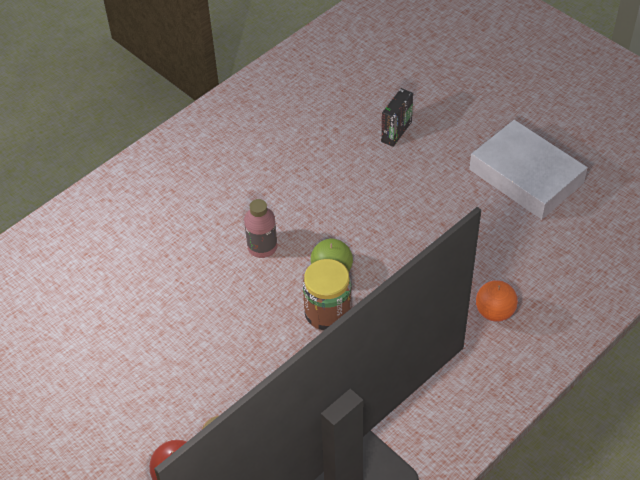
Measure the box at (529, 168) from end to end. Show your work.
True span ≈ 18.1 cm
Endpoints: (488, 140), (568, 196)
Span in pixels = √((568 - 488)² + (196 - 140)²) = 98 px
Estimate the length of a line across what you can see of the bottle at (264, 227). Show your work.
True span ≈ 5.2 cm
Endpoints: (245, 230), (275, 226)
Span in pixels = √((275 - 245)² + (230 - 226)²) = 30 px
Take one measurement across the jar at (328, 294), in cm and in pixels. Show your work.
True span ≈ 7.7 cm
Endpoints: (303, 294), (350, 294)
Span in pixels = 350 - 303 = 47 px
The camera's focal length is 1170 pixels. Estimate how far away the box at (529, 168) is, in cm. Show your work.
Distance = focal length × true span / span in pixels = 1170 × 18.1 / 98 = 216.1 cm
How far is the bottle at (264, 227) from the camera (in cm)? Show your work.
Distance = focal length × true span / span in pixels = 1170 × 5.2 / 30 = 202.8 cm
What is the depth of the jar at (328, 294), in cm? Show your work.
Distance = focal length × true span / span in pixels = 1170 × 7.7 / 47 = 191.7 cm
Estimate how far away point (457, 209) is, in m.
2.132
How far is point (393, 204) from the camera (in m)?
2.143
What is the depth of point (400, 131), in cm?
223.0
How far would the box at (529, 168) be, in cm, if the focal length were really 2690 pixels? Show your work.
Distance = focal length × true span / span in pixels = 2690 × 18.1 / 98 = 496.8 cm
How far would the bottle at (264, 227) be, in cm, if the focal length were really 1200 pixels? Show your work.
Distance = focal length × true span / span in pixels = 1200 × 5.2 / 30 = 208.0 cm
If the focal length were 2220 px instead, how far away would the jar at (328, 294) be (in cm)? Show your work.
Distance = focal length × true span / span in pixels = 2220 × 7.7 / 47 = 363.7 cm
